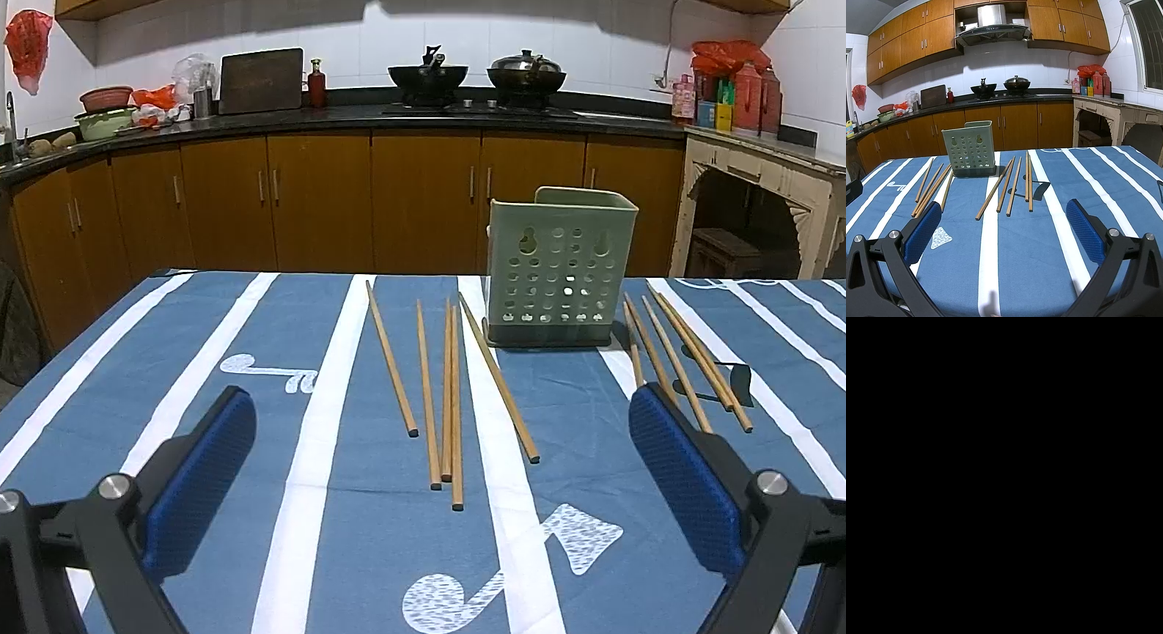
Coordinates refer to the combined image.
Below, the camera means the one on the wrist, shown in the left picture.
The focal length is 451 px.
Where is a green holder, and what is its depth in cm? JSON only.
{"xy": [557, 272], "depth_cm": 39.9}
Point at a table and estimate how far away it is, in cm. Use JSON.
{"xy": [81, 374], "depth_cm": 32.7}
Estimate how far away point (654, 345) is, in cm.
42.8
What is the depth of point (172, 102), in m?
1.82
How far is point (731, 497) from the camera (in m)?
0.07
